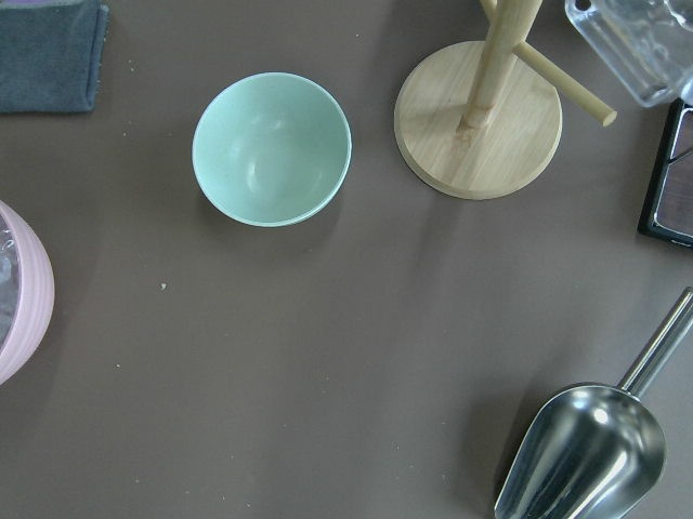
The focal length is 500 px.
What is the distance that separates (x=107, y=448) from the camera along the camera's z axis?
0.443m

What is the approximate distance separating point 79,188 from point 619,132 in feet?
1.671

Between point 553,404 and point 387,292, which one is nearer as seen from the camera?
point 553,404

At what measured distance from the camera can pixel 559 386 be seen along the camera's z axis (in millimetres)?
421

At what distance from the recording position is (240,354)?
447mm

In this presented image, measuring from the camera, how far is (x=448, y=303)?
440 millimetres

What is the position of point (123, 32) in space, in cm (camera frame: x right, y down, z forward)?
(-22.8, -22.9, 50.8)

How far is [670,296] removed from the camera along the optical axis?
1.396ft

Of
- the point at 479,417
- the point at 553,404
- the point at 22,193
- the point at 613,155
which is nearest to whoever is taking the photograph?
the point at 553,404

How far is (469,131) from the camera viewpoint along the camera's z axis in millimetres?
451

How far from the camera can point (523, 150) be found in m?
0.445

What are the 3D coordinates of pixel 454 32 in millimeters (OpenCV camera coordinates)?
(102, -216, 481)

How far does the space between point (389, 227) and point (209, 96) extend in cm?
21.9

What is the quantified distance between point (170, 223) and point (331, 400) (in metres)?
0.222

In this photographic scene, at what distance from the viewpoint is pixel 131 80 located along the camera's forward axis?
499 millimetres

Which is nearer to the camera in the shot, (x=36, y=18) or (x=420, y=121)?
(x=420, y=121)

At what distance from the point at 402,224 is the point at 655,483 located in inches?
11.00

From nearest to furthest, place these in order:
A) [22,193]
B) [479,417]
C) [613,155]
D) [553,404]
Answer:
[553,404] < [479,417] < [613,155] < [22,193]

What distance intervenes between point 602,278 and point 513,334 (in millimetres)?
91

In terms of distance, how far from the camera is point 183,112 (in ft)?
1.603

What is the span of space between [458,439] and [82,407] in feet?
1.095

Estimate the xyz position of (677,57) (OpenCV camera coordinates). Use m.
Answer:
(0.131, -0.079, 0.197)
